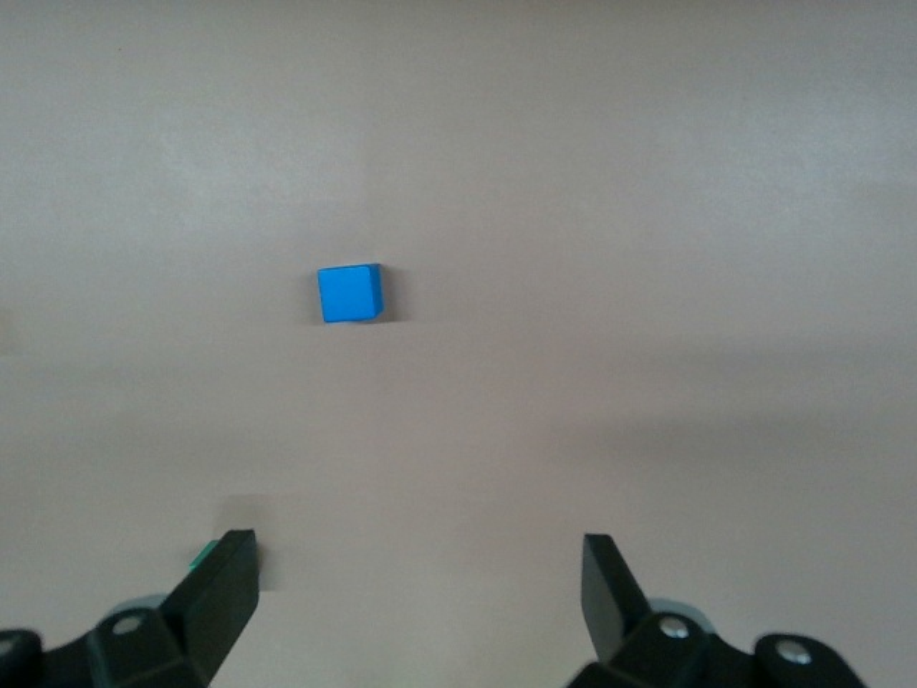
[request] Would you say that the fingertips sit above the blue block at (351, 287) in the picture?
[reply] no
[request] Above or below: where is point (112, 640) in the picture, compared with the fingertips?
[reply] below
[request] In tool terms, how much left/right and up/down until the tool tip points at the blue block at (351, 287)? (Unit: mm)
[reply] left by 86 millimeters, then up by 73 millimeters
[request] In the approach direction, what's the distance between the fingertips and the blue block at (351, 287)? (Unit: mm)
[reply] 351 millimeters
